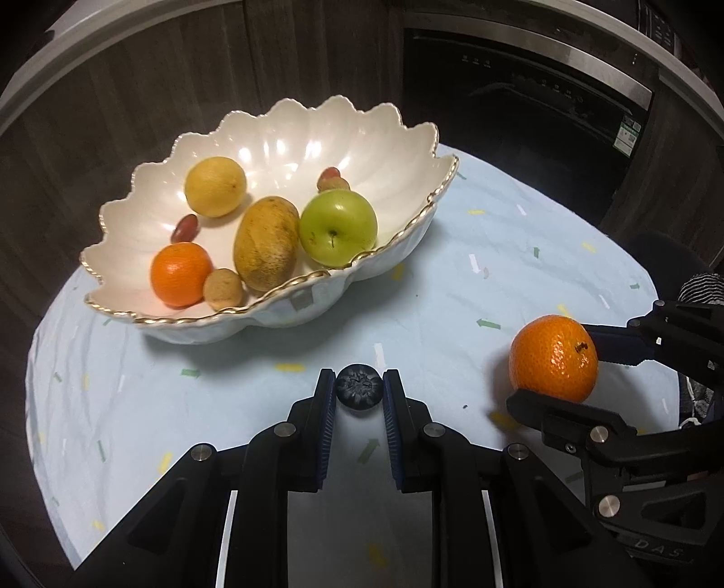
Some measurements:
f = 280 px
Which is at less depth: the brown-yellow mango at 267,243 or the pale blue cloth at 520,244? brown-yellow mango
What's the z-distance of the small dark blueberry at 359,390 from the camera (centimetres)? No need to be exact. 11
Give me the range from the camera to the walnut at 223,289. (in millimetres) 147
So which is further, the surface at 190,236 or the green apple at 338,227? surface at 190,236
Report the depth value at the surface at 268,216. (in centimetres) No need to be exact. 15
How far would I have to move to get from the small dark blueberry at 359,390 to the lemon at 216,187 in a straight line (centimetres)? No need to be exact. 18
